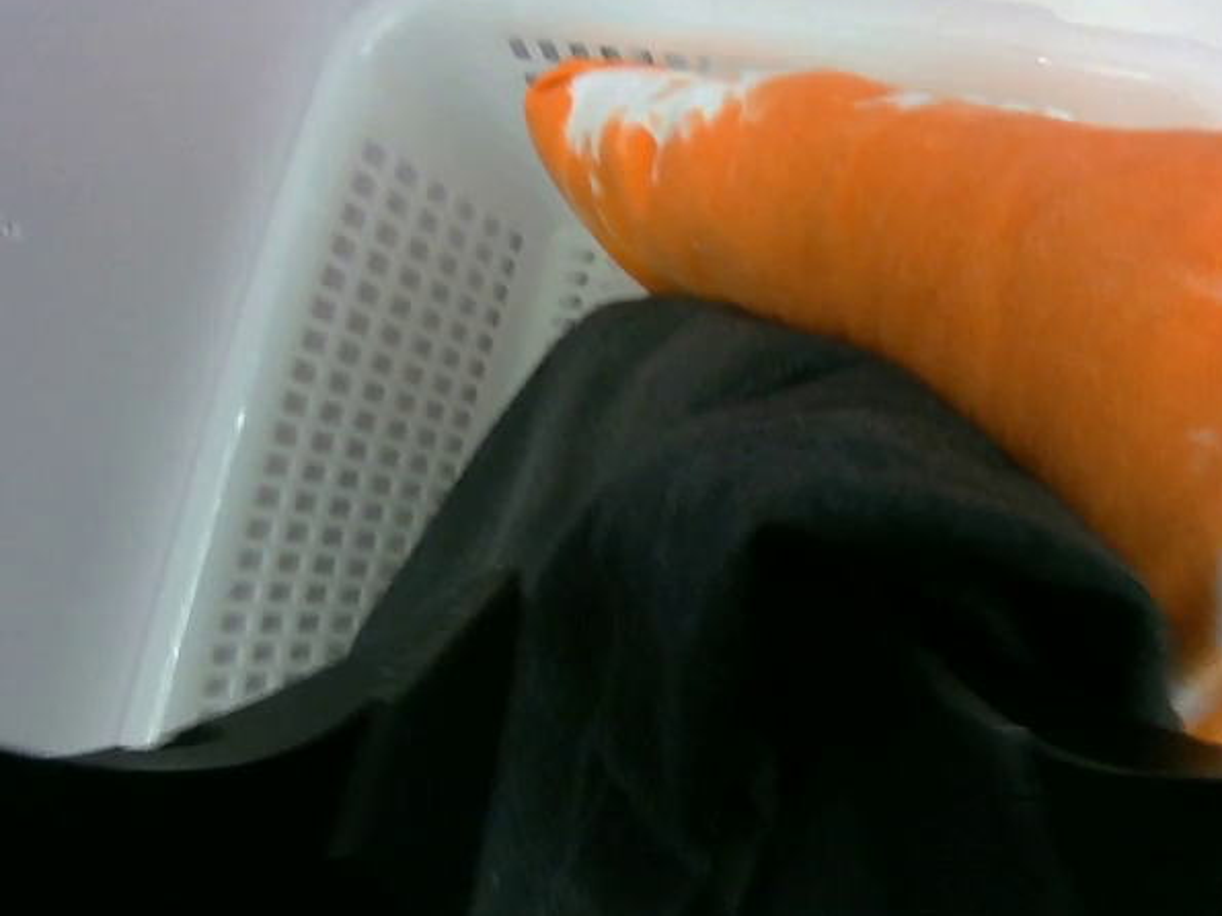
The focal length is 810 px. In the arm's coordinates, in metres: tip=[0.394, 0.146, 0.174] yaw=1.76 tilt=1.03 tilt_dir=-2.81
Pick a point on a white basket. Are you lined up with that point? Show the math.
White basket: pixel (422, 268)
Going straight down, the gripper lands at: (672, 587)
Error right in the picture ≈ -0.117 m
Error up in the picture ≈ 0.115 m
Picture right, in the arm's axes = (cos(yaw), sin(yaw)) = (cos(1.76), sin(1.76)) = (-0.188, 0.982)
Picture up, in the arm's axes = (-sin(yaw), cos(yaw)) = (-0.982, -0.188)
Move = error right × picture right + error up × picture up = -0.117 × (-0.188, 0.982) + 0.115 × (-0.982, -0.188) = (-0.091, -0.137) m
Goal = tip + move = (0.394, 0.146) + (-0.091, -0.137) = (0.303, 0.009) m
Distance to move = √((-0.091)² + (-0.137)²) = 0.164 m
Lined up (within 0.02 m)? 0.164 ≥ 0.02, so no
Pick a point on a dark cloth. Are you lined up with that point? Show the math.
Dark cloth: pixel (742, 518)
Going straight down, the gripper lands at: (672, 587)
Error right in the picture ≈ 0.021 m
Error up in the picture ≈ 0.007 m
Picture right, in the arm's axes = (cos(yaw), sin(yaw)) = (cos(1.76), sin(1.76)) = (-0.188, 0.982)
Picture up, in the arm's axes = (-sin(yaw), cos(yaw)) = (-0.982, -0.188)
Move = error right × picture right + error up × picture up = 0.021 × (-0.188, 0.982) + 0.007 × (-0.982, -0.188) = (-0.011, 0.019) m
Goal = tip + move = (0.394, 0.146) + (-0.011, 0.019) = (0.383, 0.165) m
Distance to move = √((-0.011)² + 0.019²) = 0.022 m
Lined up (within 0.02 m)? 0.022 ≥ 0.02, so no
